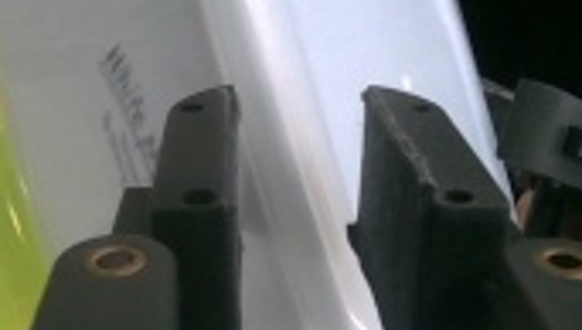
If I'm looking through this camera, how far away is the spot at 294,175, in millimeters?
109 mm
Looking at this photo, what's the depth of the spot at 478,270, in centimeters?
7.9 cm
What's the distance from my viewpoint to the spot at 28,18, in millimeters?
144 mm
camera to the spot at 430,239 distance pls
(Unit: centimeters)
7.8 cm
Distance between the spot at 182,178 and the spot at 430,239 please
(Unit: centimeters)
2.9 cm
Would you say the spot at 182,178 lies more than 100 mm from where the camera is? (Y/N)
N
